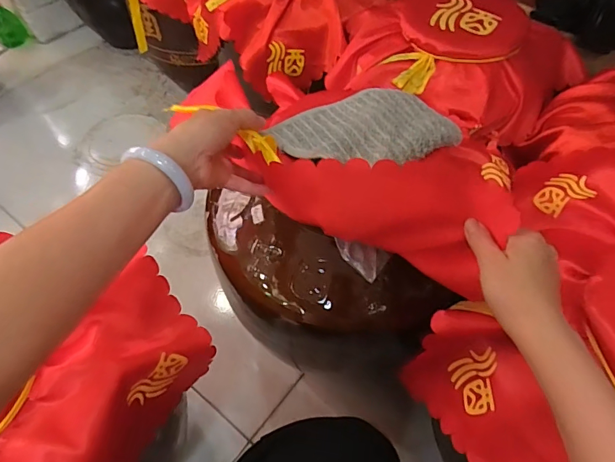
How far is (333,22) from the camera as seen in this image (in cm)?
75.2

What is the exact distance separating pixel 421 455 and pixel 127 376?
521 millimetres

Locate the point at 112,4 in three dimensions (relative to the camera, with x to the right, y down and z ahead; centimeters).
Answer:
(-55.6, -64.4, 122.0)

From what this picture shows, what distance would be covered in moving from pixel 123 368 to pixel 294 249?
0.24m

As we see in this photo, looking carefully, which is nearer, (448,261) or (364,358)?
(448,261)

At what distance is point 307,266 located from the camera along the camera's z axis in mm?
549

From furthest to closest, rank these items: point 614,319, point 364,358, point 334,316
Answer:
point 364,358 → point 334,316 → point 614,319

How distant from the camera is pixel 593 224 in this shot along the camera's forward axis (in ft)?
1.52

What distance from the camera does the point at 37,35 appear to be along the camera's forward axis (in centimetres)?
134.9

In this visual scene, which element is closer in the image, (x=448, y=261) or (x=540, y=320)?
(x=540, y=320)

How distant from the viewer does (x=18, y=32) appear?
4.458 ft

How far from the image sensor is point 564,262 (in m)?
0.44

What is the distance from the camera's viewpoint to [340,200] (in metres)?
0.41

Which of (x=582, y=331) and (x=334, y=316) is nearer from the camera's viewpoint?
(x=582, y=331)

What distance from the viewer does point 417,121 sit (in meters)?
0.50

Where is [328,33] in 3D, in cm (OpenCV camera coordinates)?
(3.7, -35.2, 76.4)

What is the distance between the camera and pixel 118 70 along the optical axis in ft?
4.14

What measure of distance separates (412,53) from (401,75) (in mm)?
43

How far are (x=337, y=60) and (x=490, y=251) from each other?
0.54 meters

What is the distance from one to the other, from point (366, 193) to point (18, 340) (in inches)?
11.22

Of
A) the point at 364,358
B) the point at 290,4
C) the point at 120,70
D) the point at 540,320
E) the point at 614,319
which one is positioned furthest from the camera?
the point at 120,70

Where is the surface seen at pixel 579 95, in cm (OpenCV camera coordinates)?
(39.5, -19.6, 62.1)

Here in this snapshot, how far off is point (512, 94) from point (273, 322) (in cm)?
47.9
